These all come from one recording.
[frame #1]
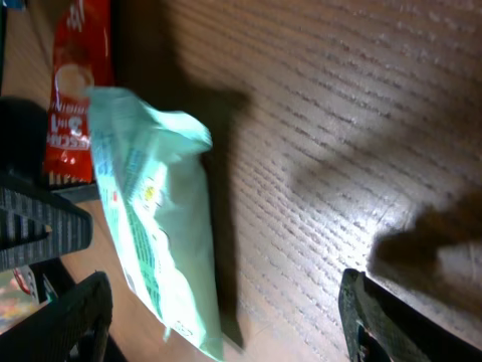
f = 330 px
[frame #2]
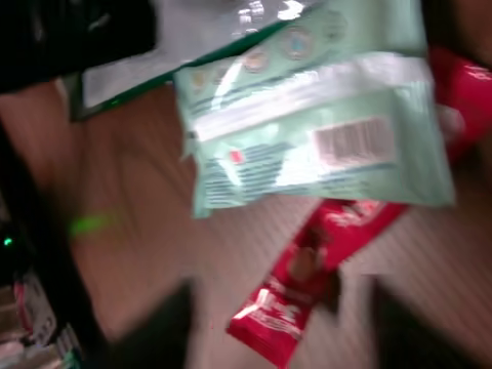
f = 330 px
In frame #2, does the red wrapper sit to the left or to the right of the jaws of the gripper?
Right.

